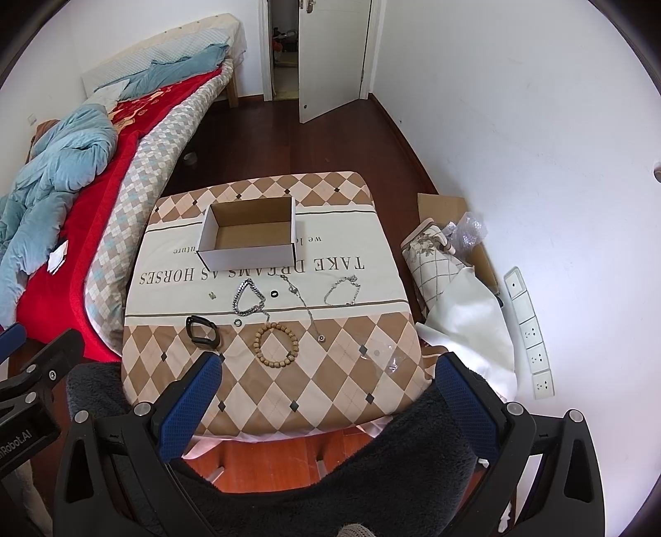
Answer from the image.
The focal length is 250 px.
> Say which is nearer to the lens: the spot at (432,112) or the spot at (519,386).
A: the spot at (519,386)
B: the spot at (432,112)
A
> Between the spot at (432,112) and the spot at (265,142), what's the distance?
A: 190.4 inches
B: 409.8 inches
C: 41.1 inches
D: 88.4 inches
C
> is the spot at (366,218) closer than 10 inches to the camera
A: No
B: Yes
A
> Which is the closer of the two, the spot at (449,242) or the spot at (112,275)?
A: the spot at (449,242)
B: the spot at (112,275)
B
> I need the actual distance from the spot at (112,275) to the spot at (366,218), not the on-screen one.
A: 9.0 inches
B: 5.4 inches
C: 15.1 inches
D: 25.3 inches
D
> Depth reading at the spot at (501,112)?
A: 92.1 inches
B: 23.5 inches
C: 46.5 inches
B
